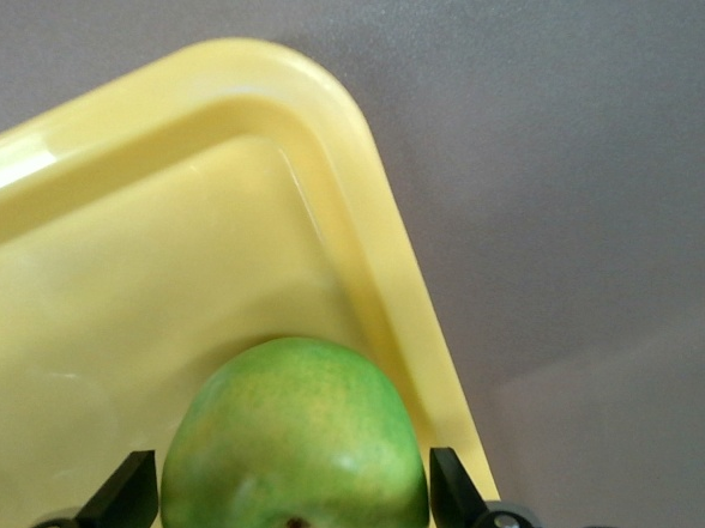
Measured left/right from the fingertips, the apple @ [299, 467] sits 4 mm right.
